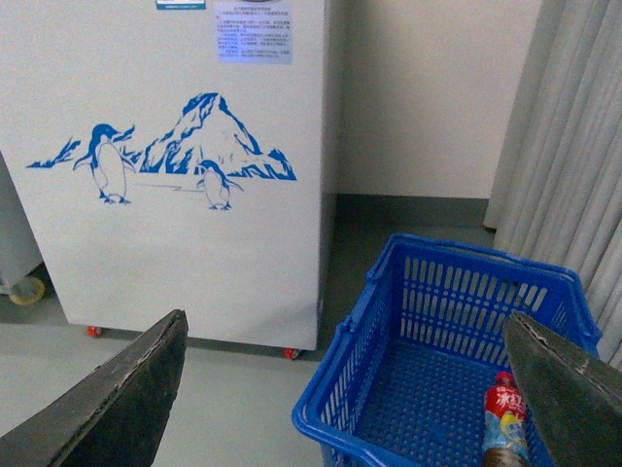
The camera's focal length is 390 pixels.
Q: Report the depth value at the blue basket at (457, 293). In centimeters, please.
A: About 72.4 cm from the camera.
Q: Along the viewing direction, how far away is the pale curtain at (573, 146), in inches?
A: It's roughly 30.4 in from the lens.
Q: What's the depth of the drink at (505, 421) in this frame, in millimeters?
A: Roughly 571 mm.
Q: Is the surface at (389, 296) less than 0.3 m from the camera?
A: No
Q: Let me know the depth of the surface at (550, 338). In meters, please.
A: 0.090 m.
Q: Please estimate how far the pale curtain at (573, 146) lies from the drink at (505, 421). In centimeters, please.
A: Best guess: 55.6 cm.
